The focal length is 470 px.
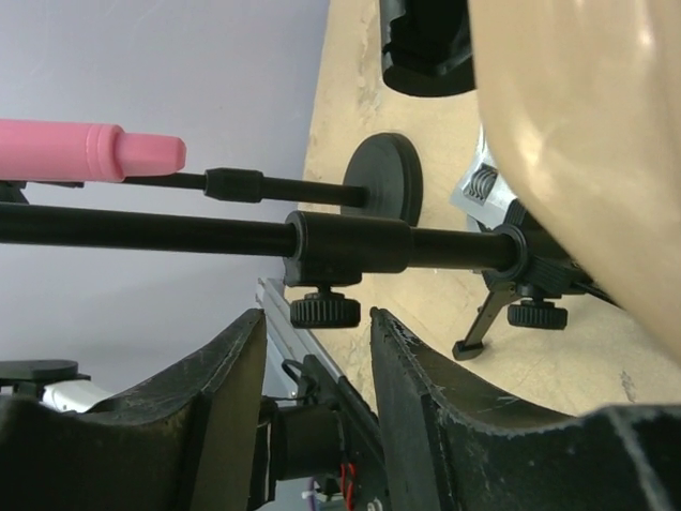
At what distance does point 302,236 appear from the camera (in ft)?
0.45

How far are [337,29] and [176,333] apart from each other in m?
0.45

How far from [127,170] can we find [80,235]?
0.15 m

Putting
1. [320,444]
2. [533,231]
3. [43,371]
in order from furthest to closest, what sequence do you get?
[43,371], [320,444], [533,231]

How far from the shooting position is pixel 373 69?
1.403 feet

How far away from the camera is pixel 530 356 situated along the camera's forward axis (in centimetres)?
25.5

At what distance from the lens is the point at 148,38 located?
0.53 metres

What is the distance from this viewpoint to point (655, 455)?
33 mm

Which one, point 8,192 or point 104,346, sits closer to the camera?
point 8,192

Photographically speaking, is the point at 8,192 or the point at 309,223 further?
the point at 8,192

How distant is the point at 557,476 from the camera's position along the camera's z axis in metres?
0.04

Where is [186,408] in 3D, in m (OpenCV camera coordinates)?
(-0.023, 0.023, 0.068)

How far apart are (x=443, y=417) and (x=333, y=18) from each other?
1.749 feet

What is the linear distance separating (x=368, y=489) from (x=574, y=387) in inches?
8.58

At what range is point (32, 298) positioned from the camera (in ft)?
1.85

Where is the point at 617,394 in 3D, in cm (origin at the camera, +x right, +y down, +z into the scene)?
(12.4, 6.2, 21.2)

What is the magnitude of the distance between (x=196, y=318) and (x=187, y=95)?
0.996 ft

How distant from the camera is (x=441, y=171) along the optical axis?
332 mm

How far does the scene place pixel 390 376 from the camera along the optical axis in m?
0.11

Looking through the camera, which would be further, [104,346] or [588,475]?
[104,346]

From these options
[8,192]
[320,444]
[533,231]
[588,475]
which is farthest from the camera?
[320,444]

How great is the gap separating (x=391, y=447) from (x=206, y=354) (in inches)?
1.83

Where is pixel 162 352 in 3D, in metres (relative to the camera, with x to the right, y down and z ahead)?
(-0.259, 0.141, 0.658)
